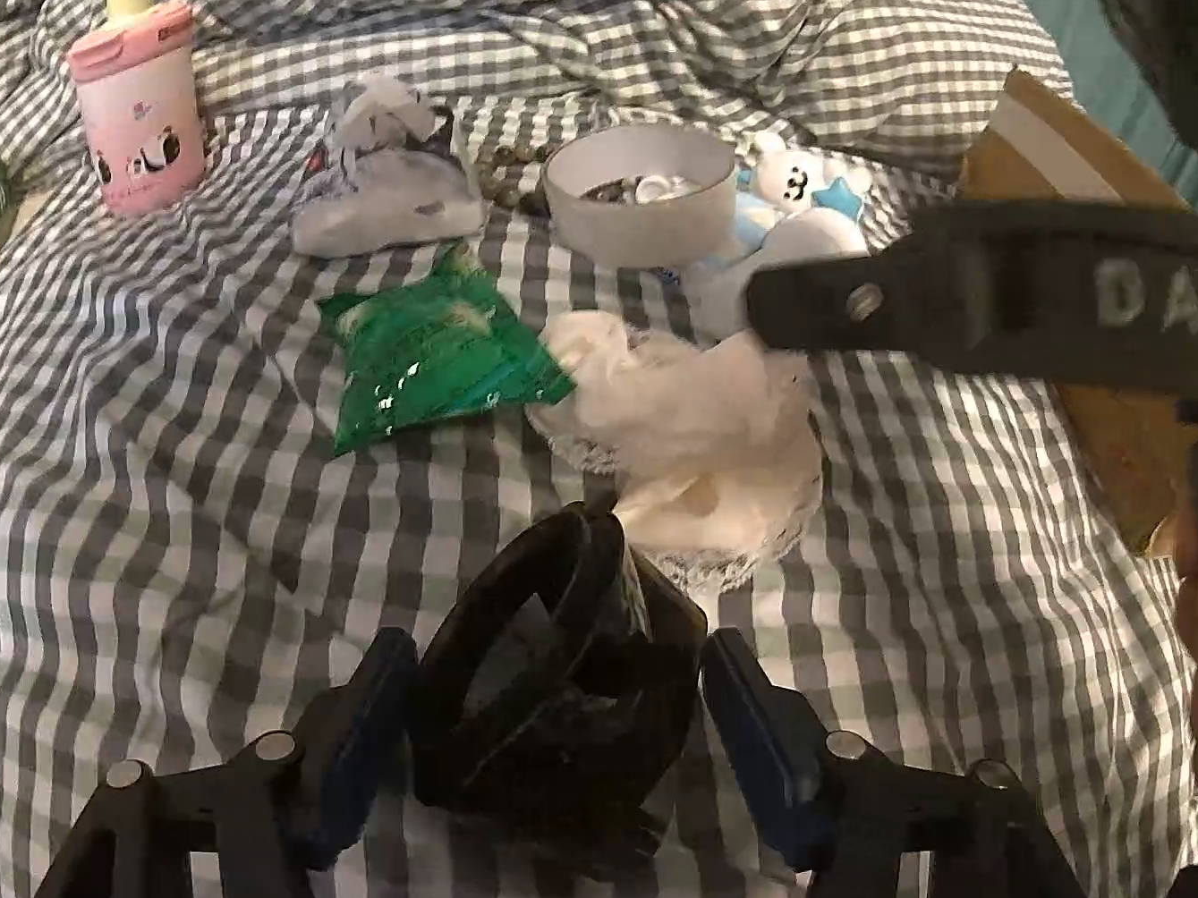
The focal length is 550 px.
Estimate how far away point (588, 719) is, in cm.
9.8
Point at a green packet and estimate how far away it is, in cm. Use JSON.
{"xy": [441, 346], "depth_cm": 14.6}
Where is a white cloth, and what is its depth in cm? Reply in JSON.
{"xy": [709, 439], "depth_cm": 13.5}
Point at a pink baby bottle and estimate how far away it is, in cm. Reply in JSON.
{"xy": [148, 140], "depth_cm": 20.9}
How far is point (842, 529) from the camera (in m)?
0.16
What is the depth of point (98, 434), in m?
0.14
